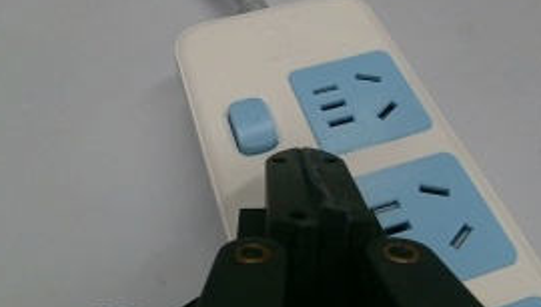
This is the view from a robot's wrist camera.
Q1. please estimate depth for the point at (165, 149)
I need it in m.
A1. roughly 0.160 metres

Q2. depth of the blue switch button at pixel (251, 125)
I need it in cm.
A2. roughly 12.5 centimetres

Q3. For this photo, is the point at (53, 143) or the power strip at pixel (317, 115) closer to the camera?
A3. the power strip at pixel (317, 115)

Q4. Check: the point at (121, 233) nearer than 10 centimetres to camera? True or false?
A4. false

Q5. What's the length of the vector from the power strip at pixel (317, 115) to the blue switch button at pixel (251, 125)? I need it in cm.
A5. roughly 2.0 centimetres

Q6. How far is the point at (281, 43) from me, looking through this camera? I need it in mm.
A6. roughly 148 millimetres

